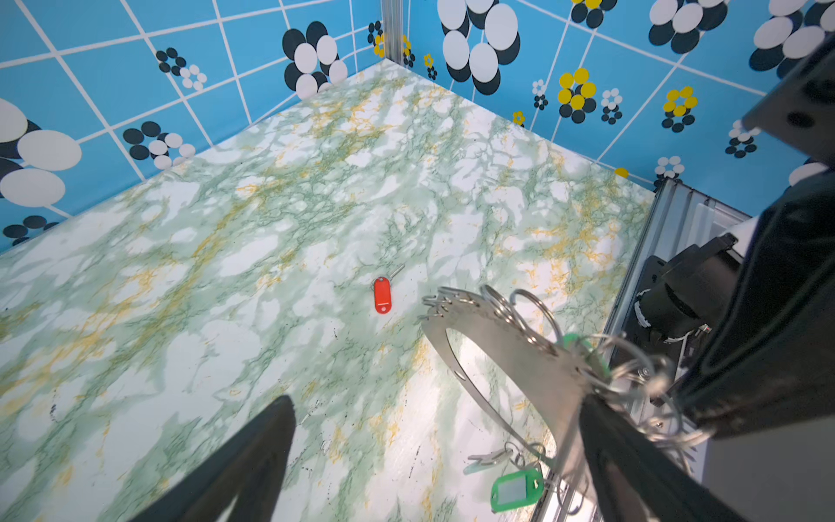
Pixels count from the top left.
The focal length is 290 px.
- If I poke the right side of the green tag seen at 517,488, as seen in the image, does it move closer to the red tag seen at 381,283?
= yes
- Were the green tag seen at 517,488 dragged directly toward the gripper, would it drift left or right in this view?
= left
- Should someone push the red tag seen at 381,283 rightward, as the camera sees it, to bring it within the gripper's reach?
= yes
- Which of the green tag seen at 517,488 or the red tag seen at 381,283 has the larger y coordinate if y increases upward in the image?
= the red tag
